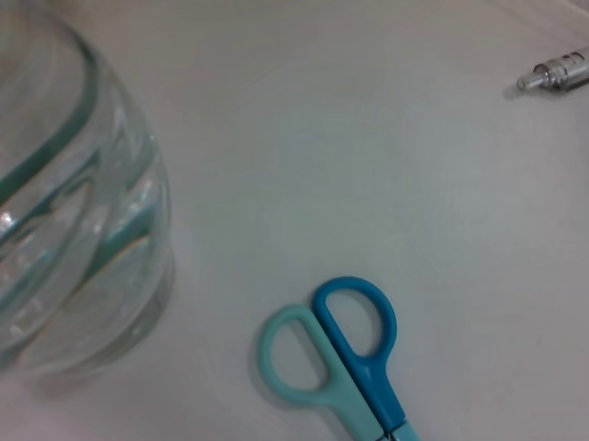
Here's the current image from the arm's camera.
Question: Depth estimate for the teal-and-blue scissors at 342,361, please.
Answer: 20.3 centimetres.

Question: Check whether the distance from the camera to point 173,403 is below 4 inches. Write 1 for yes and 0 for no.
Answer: 0

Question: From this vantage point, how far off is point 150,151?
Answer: 20.8 centimetres.

